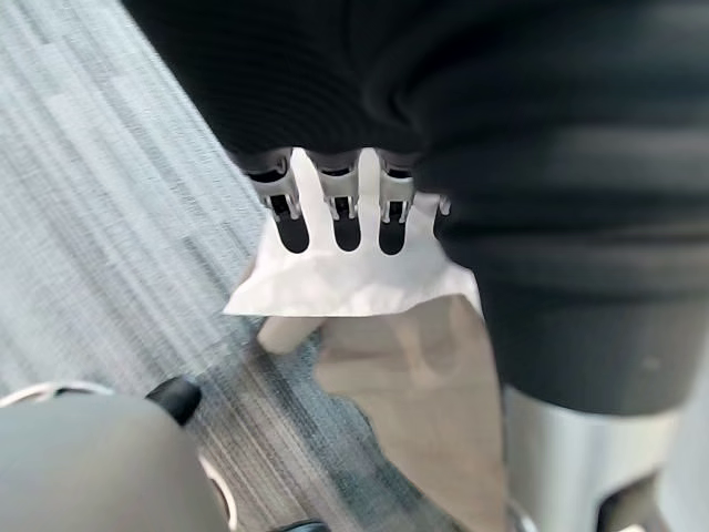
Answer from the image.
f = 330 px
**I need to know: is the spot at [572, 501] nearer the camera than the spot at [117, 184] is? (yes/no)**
Yes.

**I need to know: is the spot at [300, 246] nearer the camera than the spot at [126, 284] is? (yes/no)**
Yes.

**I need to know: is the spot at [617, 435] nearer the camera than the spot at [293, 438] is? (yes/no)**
Yes.

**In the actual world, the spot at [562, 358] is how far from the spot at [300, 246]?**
About 5.7 in.

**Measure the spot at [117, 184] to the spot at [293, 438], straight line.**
About 20.5 in.

